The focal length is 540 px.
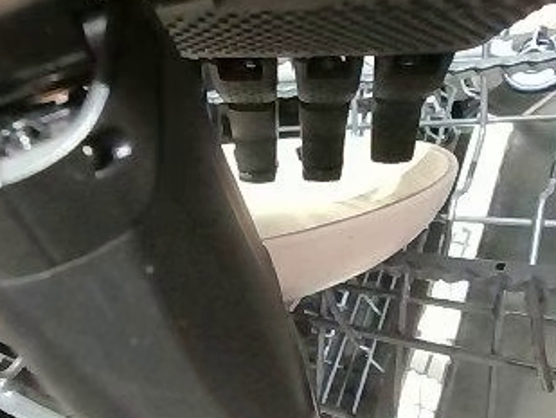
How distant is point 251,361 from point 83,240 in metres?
0.037

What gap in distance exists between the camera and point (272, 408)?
0.088 m

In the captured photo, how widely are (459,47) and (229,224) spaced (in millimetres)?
47

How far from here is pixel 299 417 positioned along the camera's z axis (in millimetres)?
96

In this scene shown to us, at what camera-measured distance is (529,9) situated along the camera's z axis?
0.078m

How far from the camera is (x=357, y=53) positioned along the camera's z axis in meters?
0.094

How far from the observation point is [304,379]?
3.89 inches

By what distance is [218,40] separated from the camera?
0.085 metres

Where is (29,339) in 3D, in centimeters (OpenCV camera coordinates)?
(-3.1, 1.6, 6.5)

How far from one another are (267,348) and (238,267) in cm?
1.7

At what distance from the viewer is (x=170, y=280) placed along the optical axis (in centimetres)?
6.4

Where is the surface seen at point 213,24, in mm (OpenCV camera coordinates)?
(-9, -25, 76)

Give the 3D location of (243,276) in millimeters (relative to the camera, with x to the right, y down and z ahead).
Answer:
(-5, 10, 79)

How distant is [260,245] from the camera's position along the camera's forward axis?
0.085m

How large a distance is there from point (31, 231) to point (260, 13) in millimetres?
39

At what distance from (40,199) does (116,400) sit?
0.108ft

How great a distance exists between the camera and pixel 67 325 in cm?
6.2

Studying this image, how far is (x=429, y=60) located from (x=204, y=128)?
0.236 ft
